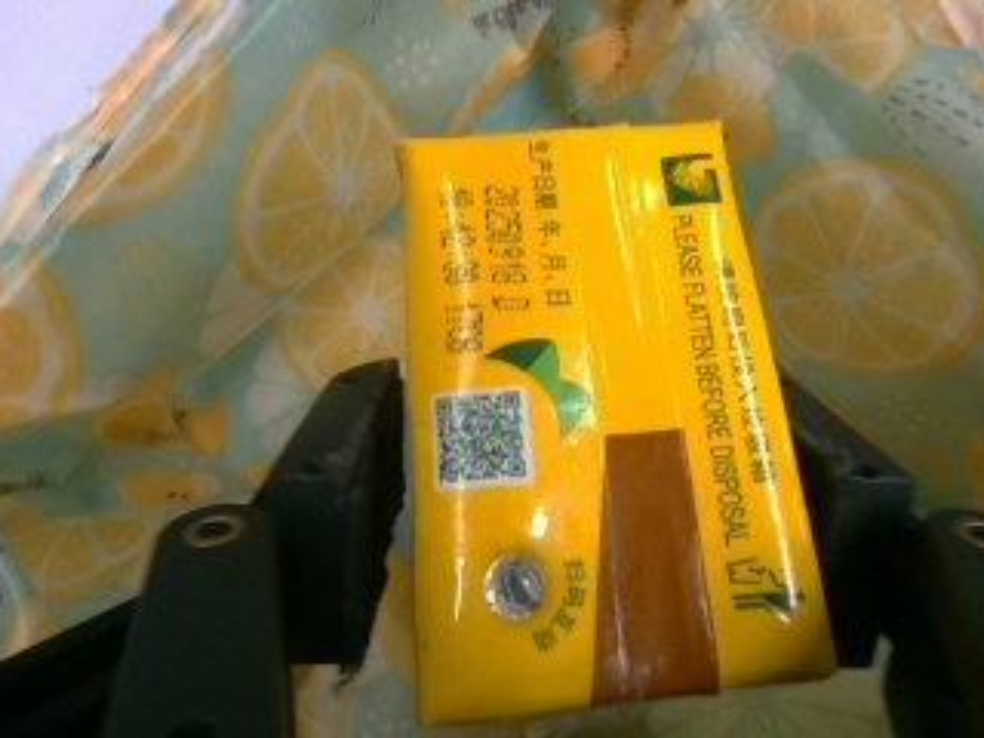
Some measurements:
Input: Let's figure out how wide the yellow drink carton is. Answer in cm. A rough figure will do. Return JSON.
Output: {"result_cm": 4}
Input: How long is the yellow drink carton physically in cm? A rough figure will do. Return JSON.
Output: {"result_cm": 6}
Input: If I'm looking through this camera, how far away is the cloth in cm? A rough figure will do. Return JSON.
Output: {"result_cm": 11}
